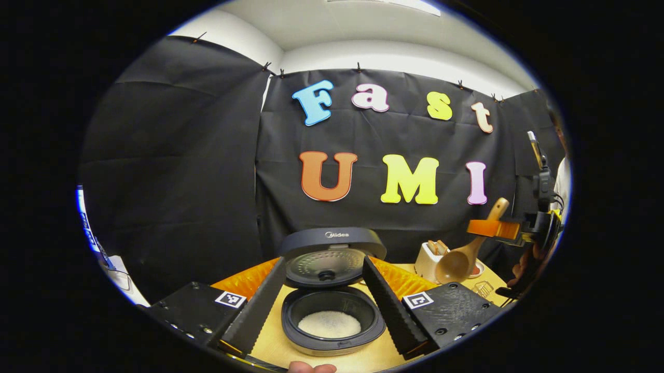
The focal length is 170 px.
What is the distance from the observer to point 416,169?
801 mm

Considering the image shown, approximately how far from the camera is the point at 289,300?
29.6 cm

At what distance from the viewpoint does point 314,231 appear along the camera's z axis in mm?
255

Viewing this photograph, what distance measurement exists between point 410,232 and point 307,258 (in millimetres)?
689

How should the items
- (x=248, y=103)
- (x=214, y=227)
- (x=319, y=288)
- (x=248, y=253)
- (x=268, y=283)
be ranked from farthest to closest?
(x=248, y=253), (x=248, y=103), (x=214, y=227), (x=319, y=288), (x=268, y=283)

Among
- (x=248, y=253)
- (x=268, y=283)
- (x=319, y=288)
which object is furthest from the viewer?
(x=248, y=253)

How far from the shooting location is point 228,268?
2.305 ft

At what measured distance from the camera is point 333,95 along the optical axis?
856 mm

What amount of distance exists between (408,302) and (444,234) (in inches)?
36.64

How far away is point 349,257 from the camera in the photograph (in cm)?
31.4

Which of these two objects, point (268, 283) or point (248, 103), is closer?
point (268, 283)

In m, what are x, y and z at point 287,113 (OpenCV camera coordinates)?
(-0.270, -0.525, 0.893)

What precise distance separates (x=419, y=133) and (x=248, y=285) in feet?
3.23

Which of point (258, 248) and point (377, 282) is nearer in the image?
point (377, 282)

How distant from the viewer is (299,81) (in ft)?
2.85

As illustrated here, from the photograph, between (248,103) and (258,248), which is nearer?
(248,103)

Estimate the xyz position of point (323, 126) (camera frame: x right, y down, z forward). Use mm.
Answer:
(-44, -408, 882)

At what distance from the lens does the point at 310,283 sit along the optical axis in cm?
33.1

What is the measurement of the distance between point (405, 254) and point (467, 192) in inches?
21.04

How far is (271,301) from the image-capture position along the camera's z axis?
88mm

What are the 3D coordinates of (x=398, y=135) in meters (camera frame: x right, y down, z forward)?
(0.369, -0.336, 0.818)

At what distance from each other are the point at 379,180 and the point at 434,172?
32.2 centimetres

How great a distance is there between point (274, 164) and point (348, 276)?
2.499 ft
